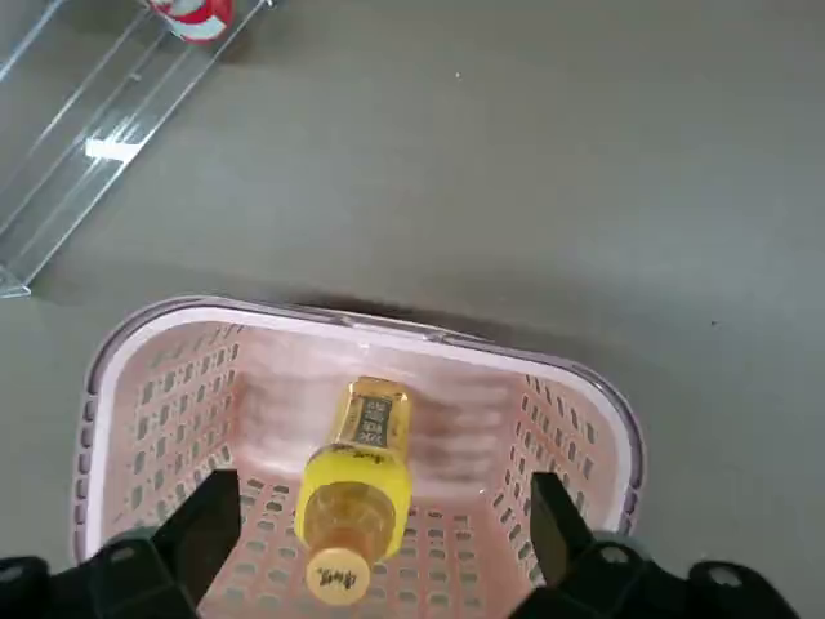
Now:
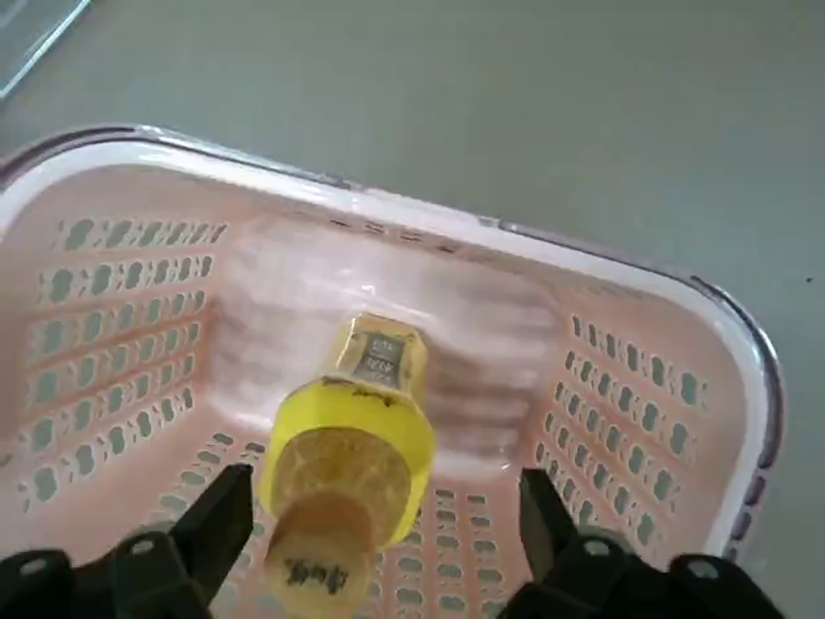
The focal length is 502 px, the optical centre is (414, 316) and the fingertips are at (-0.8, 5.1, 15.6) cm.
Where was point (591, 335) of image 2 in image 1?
[536, 386]
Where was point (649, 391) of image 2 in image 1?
[571, 432]
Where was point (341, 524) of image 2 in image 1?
[350, 546]
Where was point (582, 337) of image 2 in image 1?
[531, 386]
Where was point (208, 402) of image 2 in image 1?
[241, 455]
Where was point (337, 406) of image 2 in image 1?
[343, 466]
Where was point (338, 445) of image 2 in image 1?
[345, 493]
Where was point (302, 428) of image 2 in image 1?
[321, 483]
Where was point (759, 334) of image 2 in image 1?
[623, 402]
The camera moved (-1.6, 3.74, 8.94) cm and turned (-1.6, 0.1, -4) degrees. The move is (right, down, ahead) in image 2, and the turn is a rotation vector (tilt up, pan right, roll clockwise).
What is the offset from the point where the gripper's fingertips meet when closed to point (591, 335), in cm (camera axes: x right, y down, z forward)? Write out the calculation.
In image 1: (536, 386)
Lens distortion: small
Without the rotation = (536, 386) rotated by (1.6, -0.1, 4) degrees = (530, 380)
Shift in x = 530 - 591 = -61 px
Pixels from centre = 530 - 414 = 116 px
Depth = (focal length · move right - pixels from centre · move ahead) / shift = (502 · (-1.6) - 116 · 8.94) / (-61) = (-803.2 - 1037.04) / (-61) = -1840.24 / (-61) = 30.2 cm
Right of the camera = (x - centre x) · depth / focal length = (591 - 414) · 30.2 / 502 = 10.6 cm
Down from the camera = (y - centre y) · depth / focal length = (335 - 316) · 30.2 / 502 = 1.1 cm
From the fingertips = (right, down, depth) - fingertips = (10.6, 1.1, 30.2) - (-0.8, 5.1, 15.6) = (11.4, -4.0, 14.6) cm
Between the fingers? no
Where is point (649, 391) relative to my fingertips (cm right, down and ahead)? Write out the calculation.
In image 1: (571, 432)
Lens distortion: small
Without the rotation = (571, 432) rotated by (1.6, -0.1, 4) degrees = (561, 428)
Shift in x = 561 - 649 = -88 px
Pixels from centre = 561 - 414 = 147 px
Depth = (focal length · move right - pixels from centre · move ahead) / shift = (502 · (-1.6) - 147 · 8.94) / (-88) = (-803.2 - 1314.18) / (-88) = -2117.38 / (-88) = 24.1 cm
Right of the camera = (x - centre x) · depth / focal length = (649 - 414) · 24.1 / 502 = 11.3 cm
Down from the camera = (y - centre y) · depth / focal length = (391 - 316) · 24.1 / 502 = 3.6 cm
From the fingertips = (right, down, depth) - fingertips = (11.3, 3.6, 24.1) - (-0.8, 5.1, 15.6) = (12.1, -1.5, 8.5) cm
Between the fingers? no
